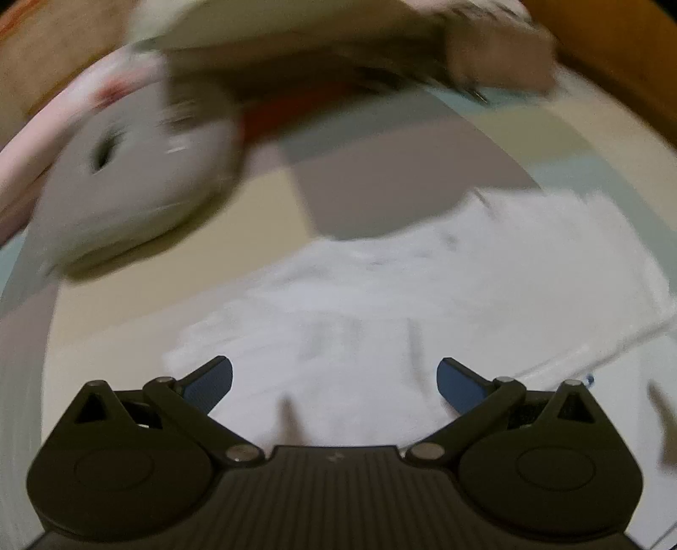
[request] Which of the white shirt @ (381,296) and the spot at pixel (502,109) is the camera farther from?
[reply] It's the spot at pixel (502,109).
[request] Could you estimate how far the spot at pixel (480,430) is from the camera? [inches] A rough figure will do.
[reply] 3 in.
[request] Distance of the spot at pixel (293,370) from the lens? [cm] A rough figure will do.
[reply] Roughly 20 cm from the viewpoint.
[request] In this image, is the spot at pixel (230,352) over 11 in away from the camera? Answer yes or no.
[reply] No.
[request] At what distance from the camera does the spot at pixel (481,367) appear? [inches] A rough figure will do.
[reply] That's 7 in.
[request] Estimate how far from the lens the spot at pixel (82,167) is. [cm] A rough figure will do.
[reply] It's about 29 cm away.
